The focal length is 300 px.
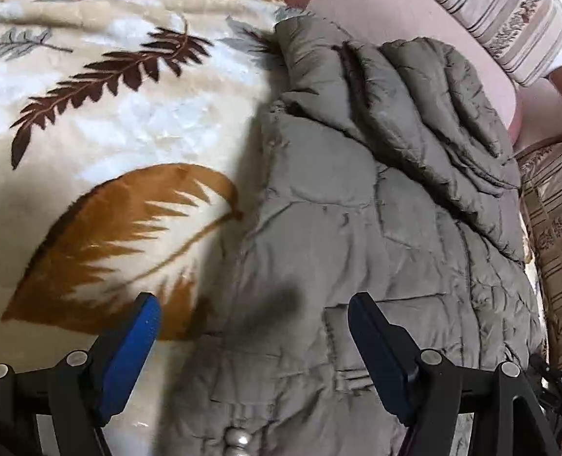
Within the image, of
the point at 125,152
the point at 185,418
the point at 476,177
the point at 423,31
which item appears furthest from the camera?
the point at 423,31

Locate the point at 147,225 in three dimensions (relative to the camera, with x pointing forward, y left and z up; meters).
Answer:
(0.157, 0.075, 0.001)

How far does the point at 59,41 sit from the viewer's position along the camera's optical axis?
16.4cm

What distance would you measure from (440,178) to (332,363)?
0.703 ft

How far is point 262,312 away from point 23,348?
12.2 cm

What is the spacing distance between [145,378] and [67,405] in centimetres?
8.0

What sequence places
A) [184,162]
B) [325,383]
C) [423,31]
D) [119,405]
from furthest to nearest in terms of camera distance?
[423,31] > [184,162] > [325,383] > [119,405]

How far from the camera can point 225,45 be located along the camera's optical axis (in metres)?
0.267

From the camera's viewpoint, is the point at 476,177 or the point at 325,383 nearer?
the point at 325,383

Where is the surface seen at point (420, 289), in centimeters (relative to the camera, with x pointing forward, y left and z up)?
(20.5, -10.5, -4.7)

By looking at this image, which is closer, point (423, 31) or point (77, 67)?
point (77, 67)

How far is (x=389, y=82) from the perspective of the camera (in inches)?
9.38

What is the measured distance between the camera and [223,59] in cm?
25.3

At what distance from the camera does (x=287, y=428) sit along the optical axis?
0.397 feet

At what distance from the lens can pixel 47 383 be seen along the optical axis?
5.7cm

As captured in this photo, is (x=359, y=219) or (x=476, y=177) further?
(x=476, y=177)

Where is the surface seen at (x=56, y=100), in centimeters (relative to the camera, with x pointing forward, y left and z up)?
(14.8, 15.2, 8.7)

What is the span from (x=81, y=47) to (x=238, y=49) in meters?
0.165

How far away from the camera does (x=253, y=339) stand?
0.456 ft

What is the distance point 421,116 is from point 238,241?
22.8 cm

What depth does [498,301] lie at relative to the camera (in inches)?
11.27

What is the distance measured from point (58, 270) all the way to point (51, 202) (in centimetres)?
3.9

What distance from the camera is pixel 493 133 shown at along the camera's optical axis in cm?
32.0
